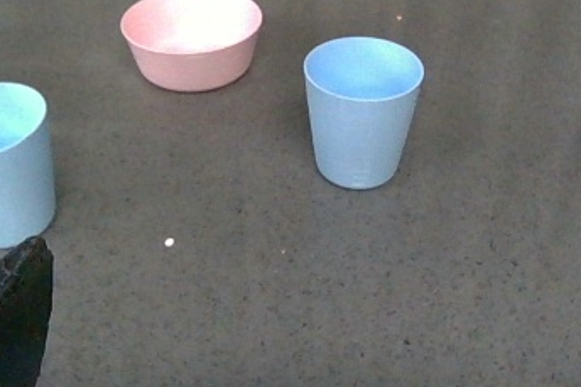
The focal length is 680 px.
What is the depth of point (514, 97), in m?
0.55
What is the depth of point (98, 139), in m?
0.51
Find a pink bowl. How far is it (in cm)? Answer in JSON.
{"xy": [191, 38], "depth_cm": 62.9}
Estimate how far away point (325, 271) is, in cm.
39.7
